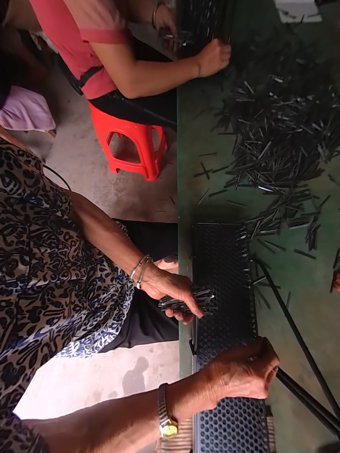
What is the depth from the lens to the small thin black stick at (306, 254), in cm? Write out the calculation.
Edges: (293, 250), (316, 258)
Real size parallel to the image plane ≈ 7.2 cm
Apparent size = √((316 − 293)² + (258 − 250)²) = 24 px
Focal length ≈ 150 px
Distance = focal length × real size ÷ apparent size = 150 × 7.2 ÷ 24 = 45.0 cm
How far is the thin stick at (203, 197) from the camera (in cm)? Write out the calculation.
Edges: (209, 188), (197, 204)
Real size parallel to the image plane ≈ 6.5 cm
Apparent size = √((209 − 197)² + (204 − 188)²) = 20 px
Distance = focal length × real size ÷ apparent size = 150 × 6.5 ÷ 20 = 48.8 cm
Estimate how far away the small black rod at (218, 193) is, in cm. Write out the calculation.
Edges: (208, 196), (227, 190)
Real size parallel to the image plane ≈ 6.5 cm
Apparent size = √((227 − 208)² + (196 − 190)²) = 20 px
Distance = focal length × real size ÷ apparent size = 150 × 6.5 ÷ 20 = 48.8 cm
